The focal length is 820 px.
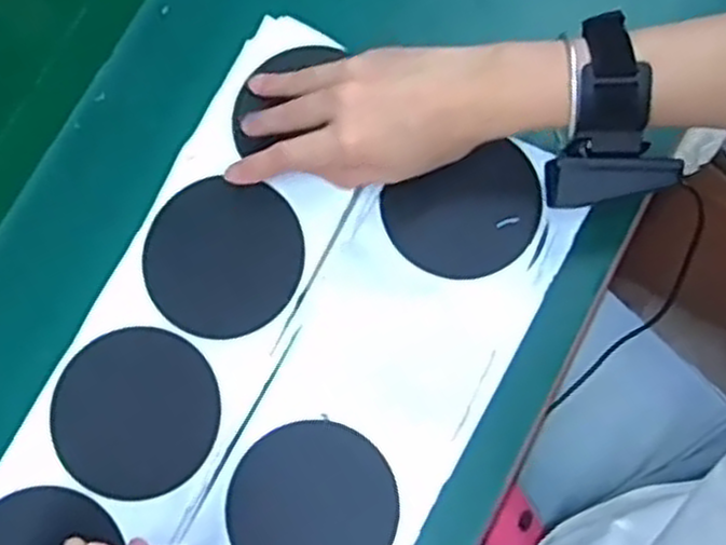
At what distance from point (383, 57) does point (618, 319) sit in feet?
1.096

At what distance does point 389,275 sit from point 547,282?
93 mm

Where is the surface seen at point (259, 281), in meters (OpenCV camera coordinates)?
(-0.060, 0.005, 0.478)

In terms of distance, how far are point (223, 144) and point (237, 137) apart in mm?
12

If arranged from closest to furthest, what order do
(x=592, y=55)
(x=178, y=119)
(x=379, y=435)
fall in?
(x=592, y=55)
(x=379, y=435)
(x=178, y=119)

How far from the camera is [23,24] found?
595 mm

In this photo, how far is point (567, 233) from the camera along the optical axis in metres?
0.490

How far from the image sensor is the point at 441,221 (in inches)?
19.24

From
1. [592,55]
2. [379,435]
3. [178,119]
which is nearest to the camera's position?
[592,55]

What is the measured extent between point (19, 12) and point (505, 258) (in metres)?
0.385

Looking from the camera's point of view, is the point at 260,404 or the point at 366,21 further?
the point at 366,21

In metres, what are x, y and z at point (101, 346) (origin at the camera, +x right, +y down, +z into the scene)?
(-0.149, 0.043, 0.475)

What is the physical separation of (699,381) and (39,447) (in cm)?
48.7

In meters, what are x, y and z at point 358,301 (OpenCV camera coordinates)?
(-0.002, 0.017, 0.473)

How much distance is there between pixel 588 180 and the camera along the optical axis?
0.446m

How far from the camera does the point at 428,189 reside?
49.6 centimetres

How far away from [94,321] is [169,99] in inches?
6.01

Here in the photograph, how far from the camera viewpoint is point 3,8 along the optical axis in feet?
1.925

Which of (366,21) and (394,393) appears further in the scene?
(366,21)

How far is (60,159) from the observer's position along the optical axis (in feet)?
1.733

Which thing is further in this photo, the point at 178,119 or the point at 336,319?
the point at 178,119

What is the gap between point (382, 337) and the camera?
47.2 cm

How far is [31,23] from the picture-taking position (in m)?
0.597
